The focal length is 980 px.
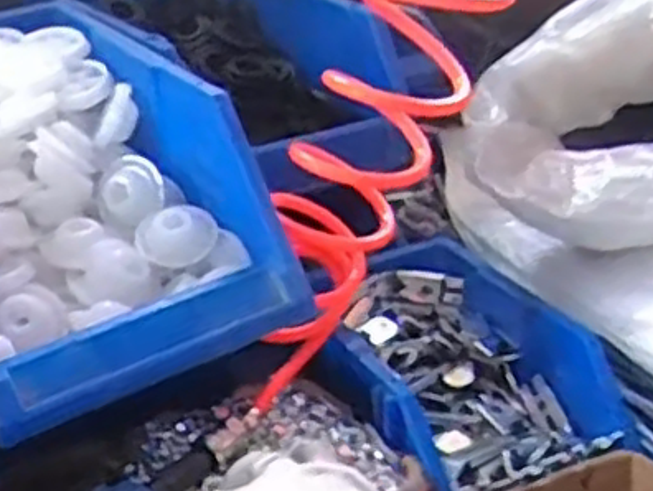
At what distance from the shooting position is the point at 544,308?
0.656m

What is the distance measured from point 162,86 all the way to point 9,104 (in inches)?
3.92

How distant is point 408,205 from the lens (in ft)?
3.012

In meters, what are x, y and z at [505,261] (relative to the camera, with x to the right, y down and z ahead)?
(0.139, 0.012, 0.759)

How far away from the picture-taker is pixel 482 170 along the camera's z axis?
67.7 centimetres

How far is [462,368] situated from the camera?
2.312 ft

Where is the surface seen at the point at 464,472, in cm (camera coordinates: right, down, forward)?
(8.7, 14.3, 60.8)

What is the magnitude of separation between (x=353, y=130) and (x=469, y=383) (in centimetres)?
20.1

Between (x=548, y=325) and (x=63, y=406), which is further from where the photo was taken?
(x=548, y=325)

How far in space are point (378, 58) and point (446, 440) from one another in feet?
1.016

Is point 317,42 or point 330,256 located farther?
point 317,42

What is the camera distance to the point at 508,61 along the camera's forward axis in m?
0.680

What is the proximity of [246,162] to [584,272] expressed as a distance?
10.40 inches

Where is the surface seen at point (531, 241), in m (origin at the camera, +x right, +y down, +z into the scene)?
(0.160, -0.003, 0.766)

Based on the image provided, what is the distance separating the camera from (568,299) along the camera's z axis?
0.661 metres

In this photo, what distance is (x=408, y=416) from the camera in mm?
570

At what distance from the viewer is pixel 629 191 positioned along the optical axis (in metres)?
0.607

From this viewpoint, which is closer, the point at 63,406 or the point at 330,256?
the point at 63,406

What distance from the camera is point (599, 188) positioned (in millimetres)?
613

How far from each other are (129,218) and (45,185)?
0.190 ft

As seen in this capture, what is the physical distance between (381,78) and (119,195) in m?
0.256

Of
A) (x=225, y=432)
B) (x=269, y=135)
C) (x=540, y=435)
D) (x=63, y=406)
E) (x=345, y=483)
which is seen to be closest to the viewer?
(x=345, y=483)

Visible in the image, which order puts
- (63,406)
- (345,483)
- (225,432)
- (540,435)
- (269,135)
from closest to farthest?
(345,483) < (63,406) < (225,432) < (540,435) < (269,135)
